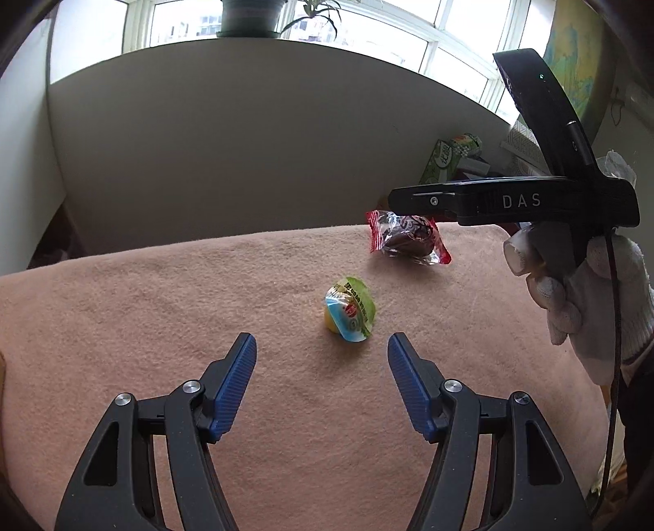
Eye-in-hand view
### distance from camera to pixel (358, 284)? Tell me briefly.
Seen from the camera, pixel (358, 284) lies at a depth of 17.0 cm.

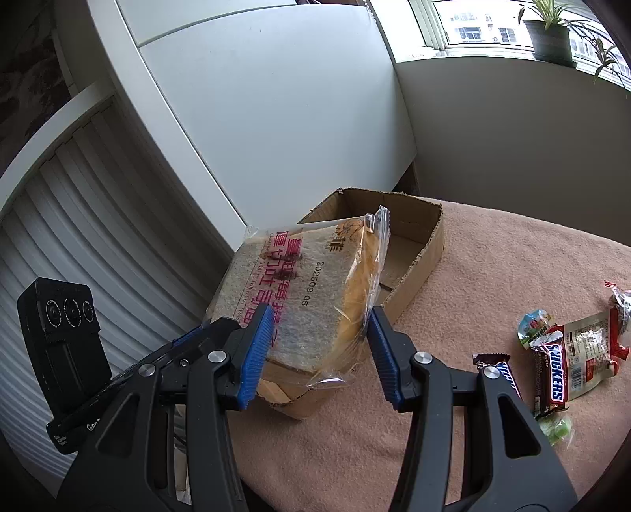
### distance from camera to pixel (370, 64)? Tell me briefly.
Seen from the camera, pixel (370, 64) lies at a depth of 46.2 cm.

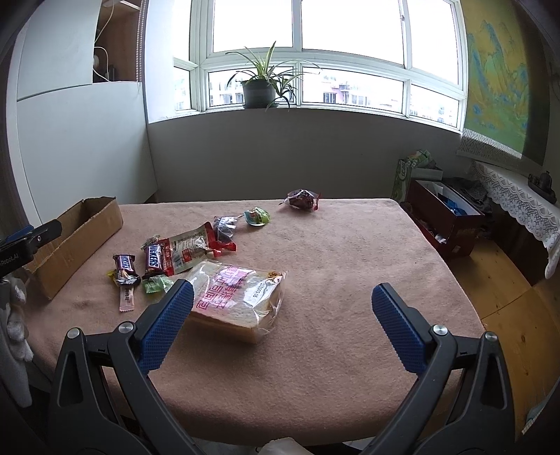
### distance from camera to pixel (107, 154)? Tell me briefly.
Seen from the camera, pixel (107, 154) lies at a depth of 53.0 cm.

